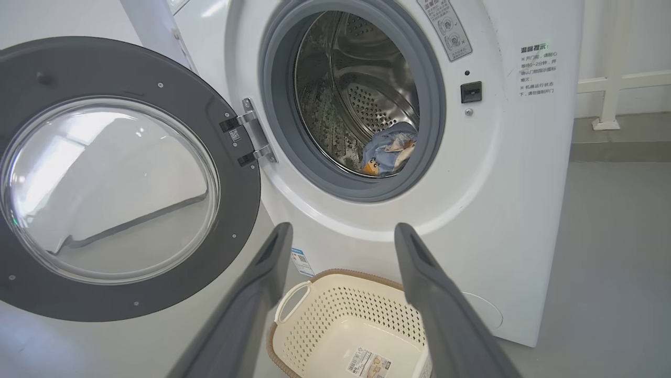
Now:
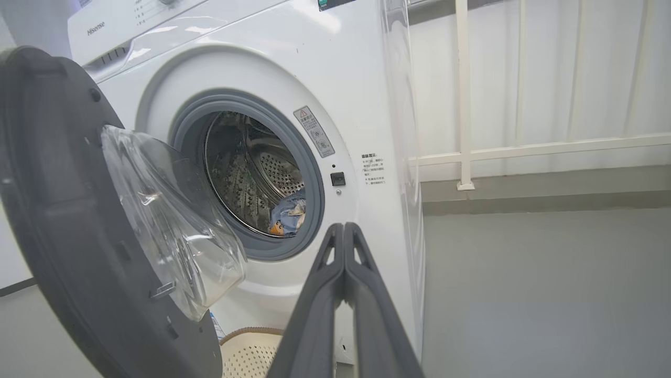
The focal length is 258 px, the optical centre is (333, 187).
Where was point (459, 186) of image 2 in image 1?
[597, 124]
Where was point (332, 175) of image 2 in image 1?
[463, 87]
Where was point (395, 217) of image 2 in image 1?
[560, 144]
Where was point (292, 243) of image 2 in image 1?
[392, 183]
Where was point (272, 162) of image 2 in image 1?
[361, 95]
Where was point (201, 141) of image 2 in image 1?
[290, 64]
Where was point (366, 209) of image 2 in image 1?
[513, 134]
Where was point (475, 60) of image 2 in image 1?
out of view
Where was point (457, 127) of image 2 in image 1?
[604, 43]
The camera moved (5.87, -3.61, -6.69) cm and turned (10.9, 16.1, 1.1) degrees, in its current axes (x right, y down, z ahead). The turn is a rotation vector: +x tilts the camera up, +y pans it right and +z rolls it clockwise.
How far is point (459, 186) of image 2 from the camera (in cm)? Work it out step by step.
Same point in image 1: (597, 124)
Lens distortion: too large to triangulate
Depth ~ 111.0 cm
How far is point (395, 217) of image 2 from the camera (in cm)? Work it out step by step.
Same point in image 1: (560, 144)
Lens distortion: too large to triangulate
Depth ~ 37.3 cm
